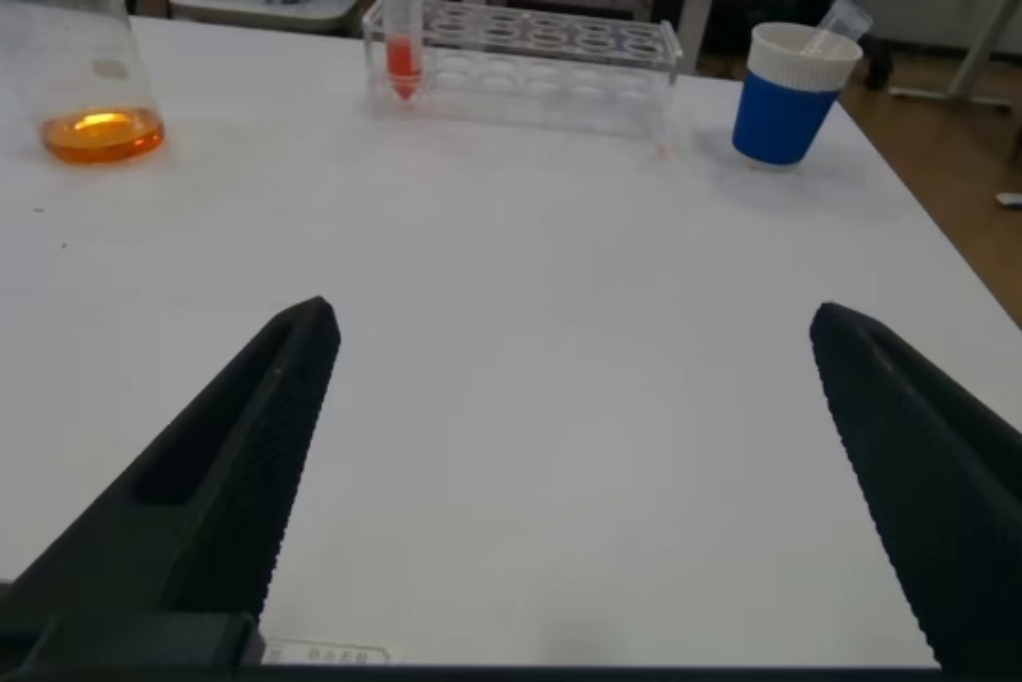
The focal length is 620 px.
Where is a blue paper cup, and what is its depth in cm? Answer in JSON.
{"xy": [795, 82], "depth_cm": 43.4}
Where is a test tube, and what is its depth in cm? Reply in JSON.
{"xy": [409, 50], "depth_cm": 46.5}
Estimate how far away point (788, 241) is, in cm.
42.0
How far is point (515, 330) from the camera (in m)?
0.331
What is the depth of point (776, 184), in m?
0.477
